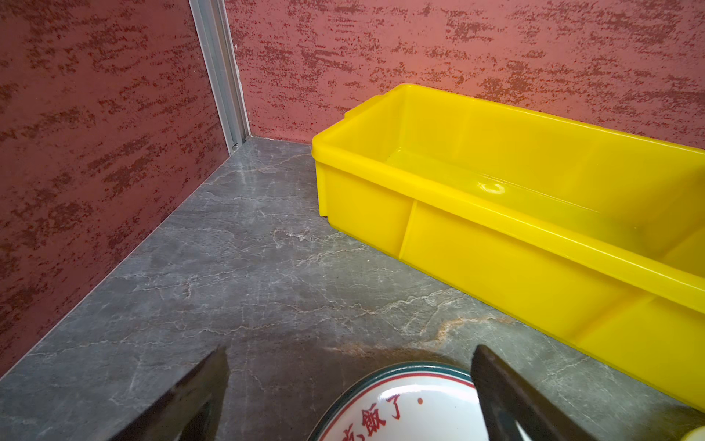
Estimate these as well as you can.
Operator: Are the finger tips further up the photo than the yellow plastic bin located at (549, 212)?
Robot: no
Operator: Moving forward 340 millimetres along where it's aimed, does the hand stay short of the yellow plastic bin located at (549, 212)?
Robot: no
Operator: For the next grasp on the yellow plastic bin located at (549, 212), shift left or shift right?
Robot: right
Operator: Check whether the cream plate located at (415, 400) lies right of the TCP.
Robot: yes
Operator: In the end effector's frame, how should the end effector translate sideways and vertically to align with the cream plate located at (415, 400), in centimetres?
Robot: right 4.4 / down 8.7
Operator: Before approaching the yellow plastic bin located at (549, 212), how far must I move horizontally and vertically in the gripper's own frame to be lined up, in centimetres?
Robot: right 26.4 / down 5.0
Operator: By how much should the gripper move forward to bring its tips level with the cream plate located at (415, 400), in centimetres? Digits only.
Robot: 3.5
